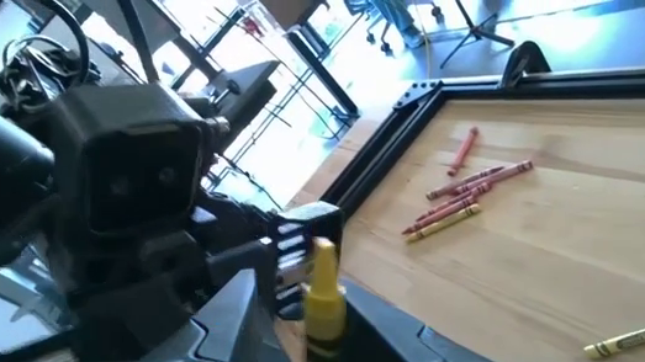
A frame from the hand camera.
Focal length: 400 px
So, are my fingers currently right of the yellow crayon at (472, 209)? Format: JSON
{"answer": false}
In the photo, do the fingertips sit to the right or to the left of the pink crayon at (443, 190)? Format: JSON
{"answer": "left"}
